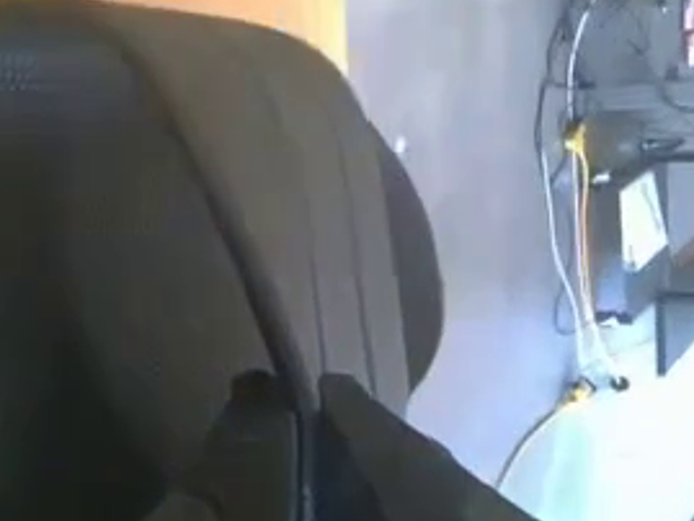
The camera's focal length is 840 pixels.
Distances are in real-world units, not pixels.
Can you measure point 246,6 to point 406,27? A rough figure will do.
196 cm
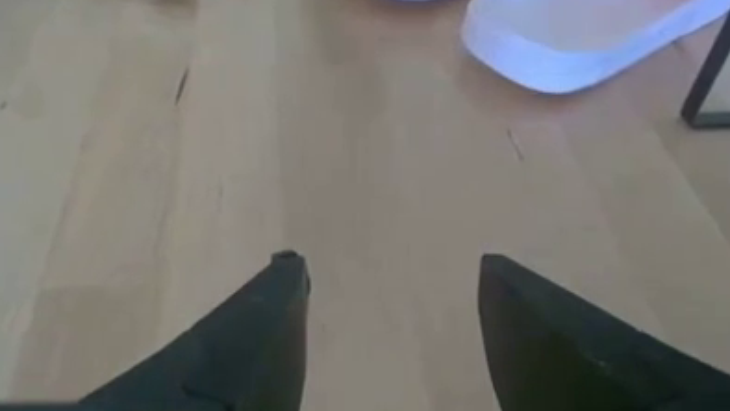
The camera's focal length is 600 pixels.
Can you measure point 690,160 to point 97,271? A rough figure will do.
27 cm
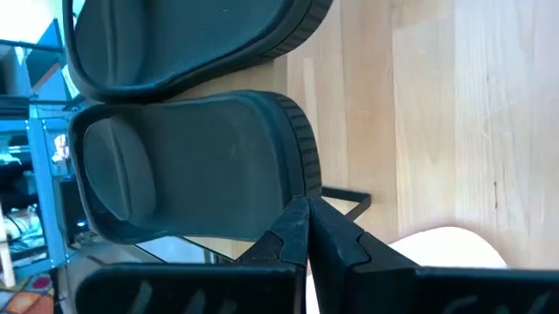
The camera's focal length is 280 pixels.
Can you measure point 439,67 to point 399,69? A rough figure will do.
3 cm
